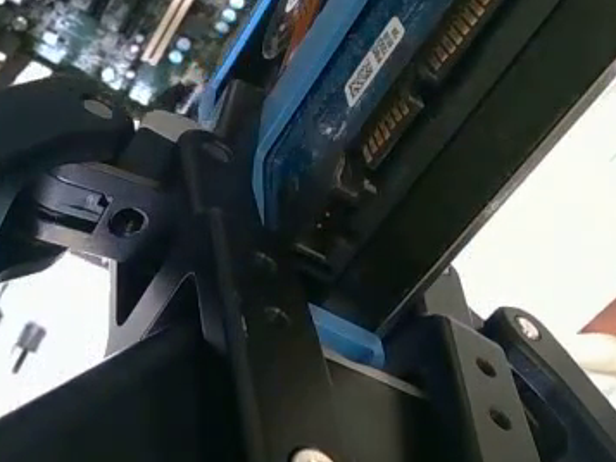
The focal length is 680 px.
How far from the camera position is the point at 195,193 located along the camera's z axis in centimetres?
9.9

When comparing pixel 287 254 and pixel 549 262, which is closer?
pixel 287 254

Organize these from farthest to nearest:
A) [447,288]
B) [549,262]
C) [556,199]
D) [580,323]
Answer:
[580,323] → [549,262] → [556,199] → [447,288]

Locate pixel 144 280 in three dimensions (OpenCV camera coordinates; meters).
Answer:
(-0.026, 0.008, 0.108)

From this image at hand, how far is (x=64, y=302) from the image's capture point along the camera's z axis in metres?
0.533

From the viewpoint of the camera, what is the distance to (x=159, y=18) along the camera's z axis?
0.383 metres

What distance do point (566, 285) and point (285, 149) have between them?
47.8 cm

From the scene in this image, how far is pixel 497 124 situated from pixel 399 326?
3.6cm

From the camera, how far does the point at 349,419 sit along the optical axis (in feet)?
0.281

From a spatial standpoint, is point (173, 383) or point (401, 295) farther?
point (401, 295)

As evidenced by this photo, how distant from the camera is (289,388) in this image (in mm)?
74

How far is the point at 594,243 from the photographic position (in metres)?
0.523

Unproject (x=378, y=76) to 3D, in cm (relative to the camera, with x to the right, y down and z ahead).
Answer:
(1.1, -2.3, 10.1)

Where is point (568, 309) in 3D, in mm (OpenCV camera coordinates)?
(208, 62, 561)

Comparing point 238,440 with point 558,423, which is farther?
point 558,423

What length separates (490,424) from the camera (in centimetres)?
8.8

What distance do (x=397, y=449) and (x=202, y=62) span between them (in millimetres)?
346

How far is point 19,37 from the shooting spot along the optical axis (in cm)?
38.9

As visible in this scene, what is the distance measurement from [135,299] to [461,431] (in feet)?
0.172

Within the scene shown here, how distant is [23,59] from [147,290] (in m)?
0.337

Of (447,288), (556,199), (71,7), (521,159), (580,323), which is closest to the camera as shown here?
(521,159)

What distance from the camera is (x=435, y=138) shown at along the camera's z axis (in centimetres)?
9.7
